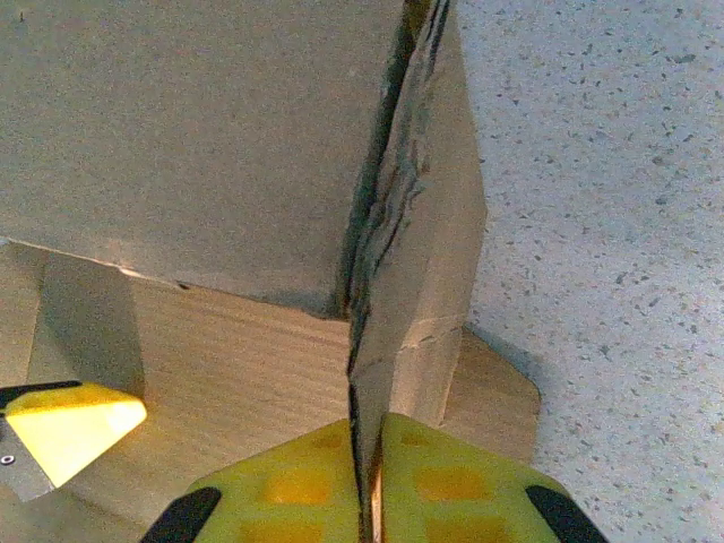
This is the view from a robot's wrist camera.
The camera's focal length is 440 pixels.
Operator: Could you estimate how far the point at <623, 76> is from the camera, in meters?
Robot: about 0.193 meters
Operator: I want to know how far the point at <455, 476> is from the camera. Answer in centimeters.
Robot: about 7.0 centimeters
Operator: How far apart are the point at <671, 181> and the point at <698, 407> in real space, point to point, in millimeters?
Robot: about 95 millimeters
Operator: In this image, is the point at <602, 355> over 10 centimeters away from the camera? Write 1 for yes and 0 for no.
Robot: 1
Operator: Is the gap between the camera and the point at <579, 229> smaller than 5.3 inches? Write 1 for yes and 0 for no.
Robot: 0
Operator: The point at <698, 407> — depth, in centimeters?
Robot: about 18.0 centimeters
